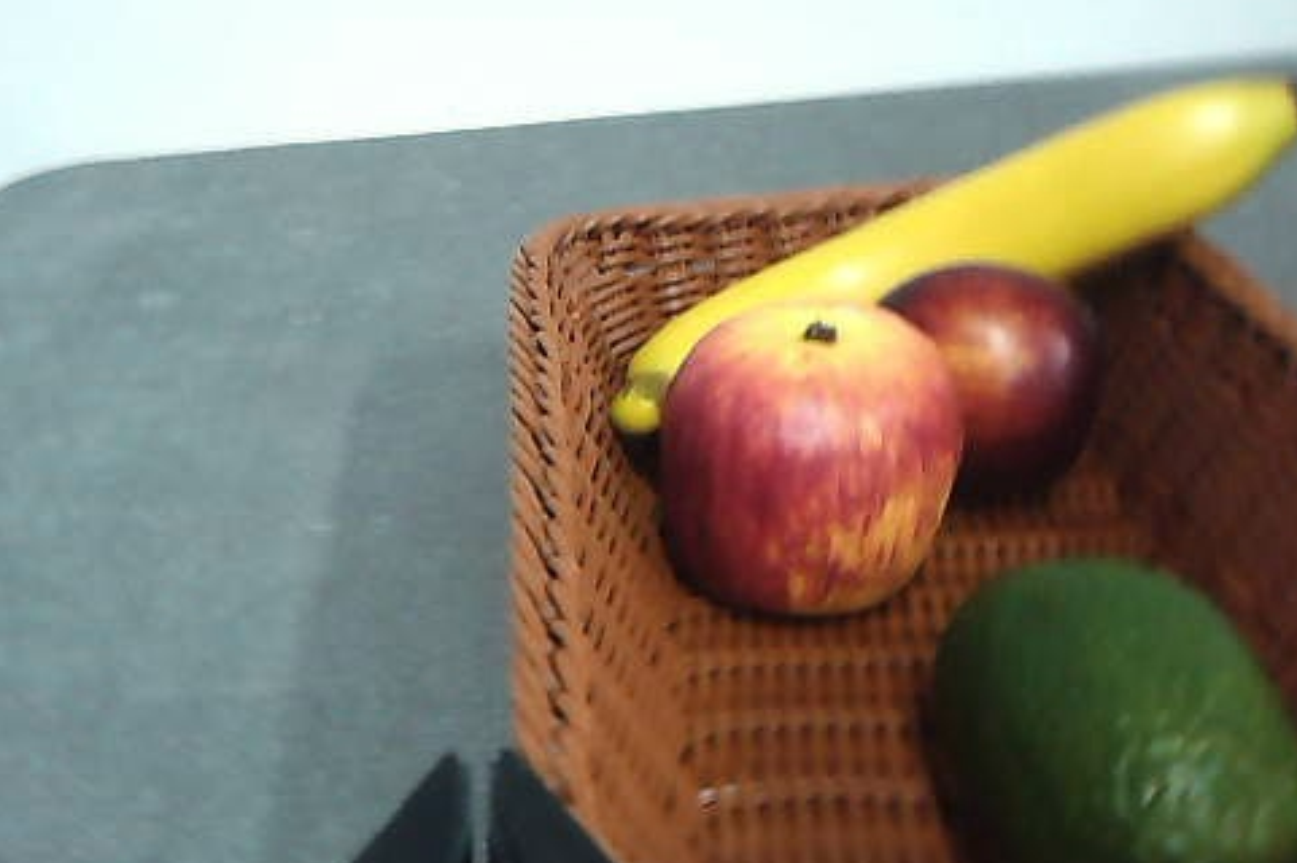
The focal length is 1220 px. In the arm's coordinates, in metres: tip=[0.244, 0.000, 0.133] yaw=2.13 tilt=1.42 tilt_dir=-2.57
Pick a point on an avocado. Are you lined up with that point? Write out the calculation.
Avocado: at (1123, 761)
Where the gripper would land, going straight down: below the picture
Gap right in the picture ≈ 0.099 m
Gap up in the picture ≈ 0.058 m
Picture right, in the arm's axes = (cos(yaw), sin(yaw)) = (cos(2.13), sin(2.13)) = (-0.531, 0.848)
Picture up, in the arm's axes = (-sin(yaw), cos(yaw)) = (-0.848, -0.531)
Move = gap right * picture right + gap up * picture up = 0.099 * (-0.531, 0.848) + 0.058 * (-0.848, -0.531) = (-0.102, 0.053) m
Target = tip + move = (0.244, 0.000) + (-0.102, 0.053) = (0.142, 0.053) m
Length of the move = sqrt((-0.102)^2 + 0.053^2) = 0.115 m
Lined up (within 0.02 m)? 0.115 >= 0.02, so no
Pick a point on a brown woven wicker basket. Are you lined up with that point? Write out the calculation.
Brown woven wicker basket: at (740, 756)
Where the gripper would land, going straight down: below the picture
Gap right in the picture ≈ 0.049 m
Gap up in the picture ≈ 0.114 m
Picture right, in the arm's axes = (cos(yaw), sin(yaw)) = (cos(2.13), sin(2.13)) = (-0.531, 0.848)
Picture up, in the arm's axes = (-sin(yaw), cos(yaw)) = (-0.848, -0.531)
Move = gap right * picture right + gap up * picture up = 0.049 * (-0.531, 0.848) + 0.114 * (-0.848, -0.531) = (-0.123, -0.019) m
Target = tip + move = (0.244, 0.000) + (-0.123, -0.019) = (0.121, -0.019) m
Length of the move = sqrt((-0.123)^2 + (-0.019)^2) = 0.124 m
Lined up (within 0.02 m)? 0.124 >= 0.02, so no
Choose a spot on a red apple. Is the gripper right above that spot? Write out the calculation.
Red apple: at (812, 432)
Where the gripper would land, going straight down: below the picture
Gap right in the picture ≈ 0.070 m
Gap up in the picture ≈ 0.147 m
Picture right, in the arm's axes = (cos(yaw), sin(yaw)) = (cos(2.13), sin(2.13)) = (-0.531, 0.848)
Picture up, in the arm's axes = (-sin(yaw), cos(yaw)) = (-0.848, -0.531)
Move = gap right * picture right + gap up * picture up = 0.070 * (-0.531, 0.848) + 0.147 * (-0.848, -0.531) = (-0.162, -0.019) m
Target = tip + move = (0.244, 0.000) + (-0.162, -0.019) = (0.082, -0.019) m
Length of the move = sqrt((-0.162)^2 + (-0.019)^2) = 0.163 m
Lined up (within 0.02 m)? 0.163 >= 0.02, so no
